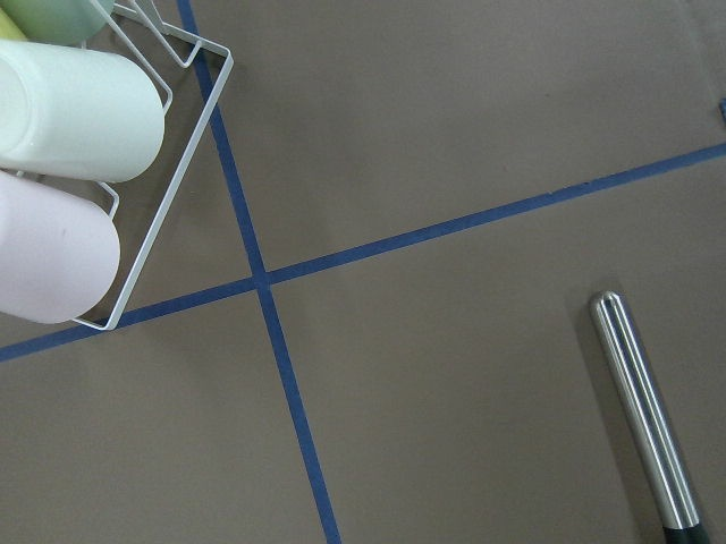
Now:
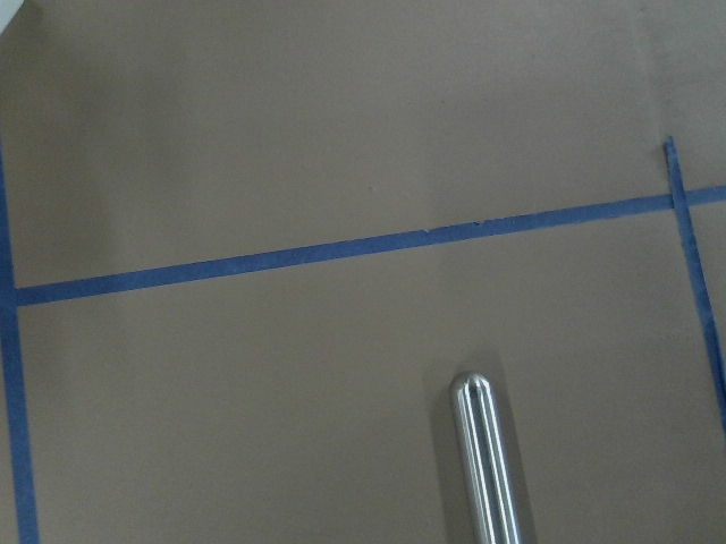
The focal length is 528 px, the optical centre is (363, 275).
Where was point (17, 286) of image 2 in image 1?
[267, 270]
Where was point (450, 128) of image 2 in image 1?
[556, 114]
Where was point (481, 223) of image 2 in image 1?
[590, 182]
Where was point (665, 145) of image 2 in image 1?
[720, 105]
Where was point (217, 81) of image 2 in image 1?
[380, 103]
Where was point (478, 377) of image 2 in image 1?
[609, 293]
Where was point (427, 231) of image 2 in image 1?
[550, 193]
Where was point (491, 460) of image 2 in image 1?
[628, 350]
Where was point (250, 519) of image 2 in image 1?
[455, 418]
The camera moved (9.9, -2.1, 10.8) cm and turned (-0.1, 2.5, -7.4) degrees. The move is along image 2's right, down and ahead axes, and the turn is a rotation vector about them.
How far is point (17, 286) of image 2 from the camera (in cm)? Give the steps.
In image 1: (267, 270)
Lens distortion: small
Corrected for the turn = (267, 270) rotated by (0.1, -2.5, 7.4) degrees = (245, 255)
Shift in x = 245 - 17 = 228 px
Pixels from centre = 245 - 363 = -118 px
Depth = (focal length · move right - pixels from centre · move ahead) / shift = (528 · 9.9 - (-118) · 10.8) / 228 = (5227.2 - (-1274.4)) / 228 = 6501.6 / 228 = 28.5 cm
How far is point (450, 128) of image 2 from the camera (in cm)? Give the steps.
In image 1: (556, 114)
Lens distortion: small
Corrected for the turn = (556, 114) rotated by (0.1, -2.5, 7.4) degrees = (549, 140)
Shift in x = 549 - 450 = 99 px
Pixels from centre = 549 - 363 = 186 px
Depth = (focal length · move right - pixels from centre · move ahead) / shift = (528 · 9.9 - 186 · 10.8) / 99 = (5227.2 - 2008.8) / 99 = 3218.4 / 99 = 32.5 cm
